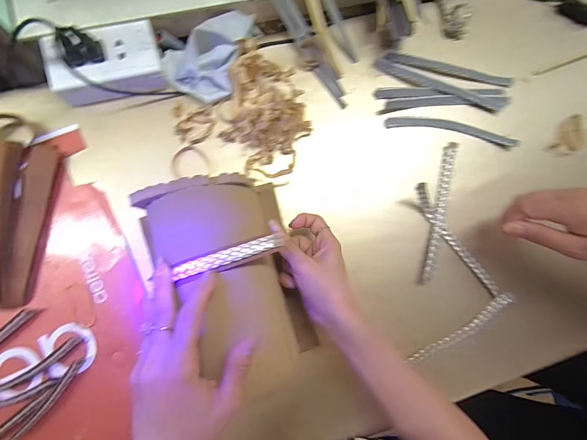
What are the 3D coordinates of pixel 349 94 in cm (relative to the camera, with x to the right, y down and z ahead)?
(7.6, -17.3, 42.2)

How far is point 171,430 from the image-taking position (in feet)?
0.72

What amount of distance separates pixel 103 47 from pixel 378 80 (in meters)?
0.35

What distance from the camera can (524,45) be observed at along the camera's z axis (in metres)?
0.46

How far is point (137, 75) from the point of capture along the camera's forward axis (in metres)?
0.36

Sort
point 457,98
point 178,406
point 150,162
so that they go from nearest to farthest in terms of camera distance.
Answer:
point 178,406
point 150,162
point 457,98

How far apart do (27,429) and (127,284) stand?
17.5cm

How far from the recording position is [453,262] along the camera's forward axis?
15.64 inches

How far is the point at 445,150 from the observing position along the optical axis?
42.4cm

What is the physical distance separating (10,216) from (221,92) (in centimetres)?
27.9

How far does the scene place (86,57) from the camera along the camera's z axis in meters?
0.35

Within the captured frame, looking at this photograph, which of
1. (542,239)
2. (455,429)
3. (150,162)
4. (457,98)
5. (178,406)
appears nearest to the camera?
(178,406)

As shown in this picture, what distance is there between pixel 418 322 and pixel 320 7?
0.43 meters

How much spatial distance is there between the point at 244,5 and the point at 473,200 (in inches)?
15.61

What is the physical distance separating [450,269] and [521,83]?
299 mm

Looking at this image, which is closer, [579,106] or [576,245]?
[576,245]

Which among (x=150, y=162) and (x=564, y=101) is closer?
(x=150, y=162)

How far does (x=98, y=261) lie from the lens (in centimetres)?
36.0

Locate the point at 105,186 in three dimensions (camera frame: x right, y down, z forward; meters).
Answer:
(-0.228, -0.040, 0.372)

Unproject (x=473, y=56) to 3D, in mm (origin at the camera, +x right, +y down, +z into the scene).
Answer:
(263, -239, 450)

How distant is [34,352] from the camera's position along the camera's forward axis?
34.0 cm

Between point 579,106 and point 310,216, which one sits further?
point 579,106

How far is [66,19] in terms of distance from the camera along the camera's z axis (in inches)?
14.38
